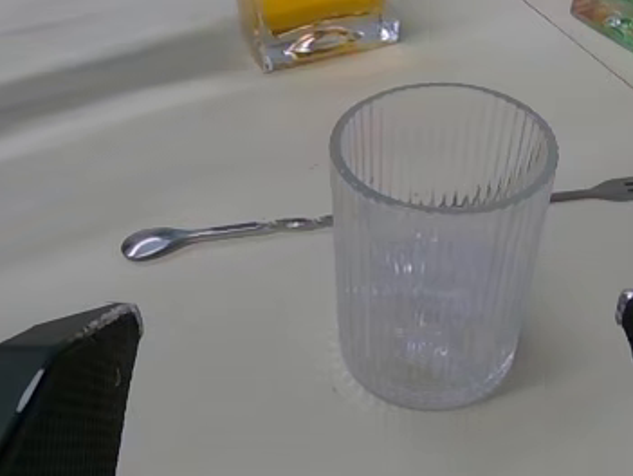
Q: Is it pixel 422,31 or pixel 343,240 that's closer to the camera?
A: Pixel 343,240.
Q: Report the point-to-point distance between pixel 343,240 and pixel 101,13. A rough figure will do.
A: 35 cm.
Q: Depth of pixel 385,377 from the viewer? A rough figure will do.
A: 25 cm.
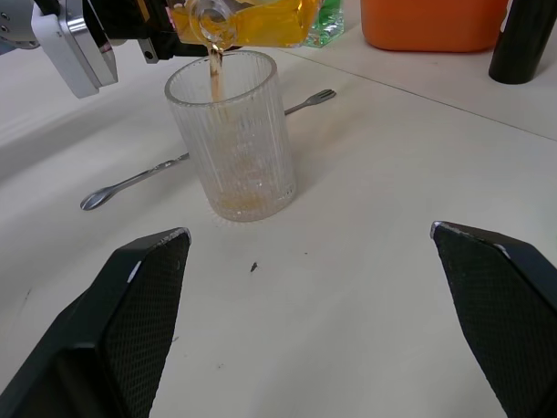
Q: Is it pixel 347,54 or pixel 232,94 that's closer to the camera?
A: Pixel 232,94.
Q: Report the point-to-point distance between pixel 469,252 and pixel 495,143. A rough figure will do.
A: 23 cm.
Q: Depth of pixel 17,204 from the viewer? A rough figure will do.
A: 30 cm.
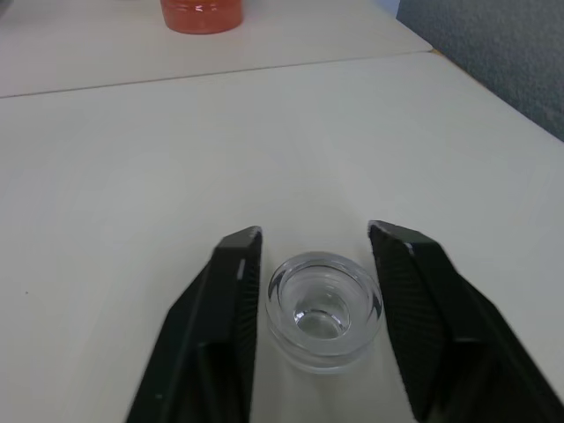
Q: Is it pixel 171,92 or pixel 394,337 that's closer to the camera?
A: Pixel 394,337.
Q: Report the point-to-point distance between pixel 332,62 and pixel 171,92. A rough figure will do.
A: 11 cm.
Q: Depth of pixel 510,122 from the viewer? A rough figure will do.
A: 19 cm.
